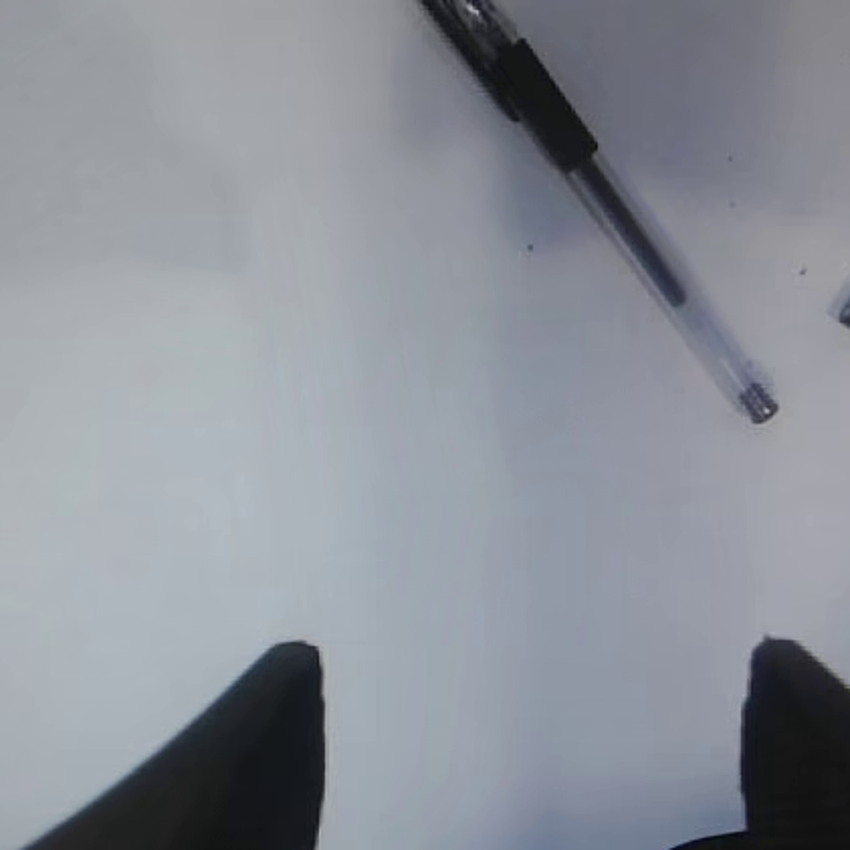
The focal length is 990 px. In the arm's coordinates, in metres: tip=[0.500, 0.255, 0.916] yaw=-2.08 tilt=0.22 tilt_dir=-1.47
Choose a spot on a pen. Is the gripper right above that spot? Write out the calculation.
Pen: at (483, 35)
Where the gripper would land: (431, 444)
Gap right in the image ≈ 0.013 m
Gap up in the image ≈ 0.097 m
Image right, in the arm's axes = (cos(yaw), sin(yaw)) = (cos(-2.08), sin(-2.08)) = (-0.487, -0.873)
Image up, in the arm's axes = (-sin(yaw), cos(yaw)) = (0.873, -0.487)
Move = gap right × image right + gap up × image up = 0.013 × (-0.487, -0.873) + 0.097 × (0.873, -0.487) = (0.078, -0.059) m
Target = tip + move = (0.500, 0.255) + (0.078, -0.059) = (0.578, 0.196) m
Length of the move = √(0.078² + (-0.059)²) = 0.098 m
Lined up (within 0.02 m)? 0.098 ≥ 0.02, so no
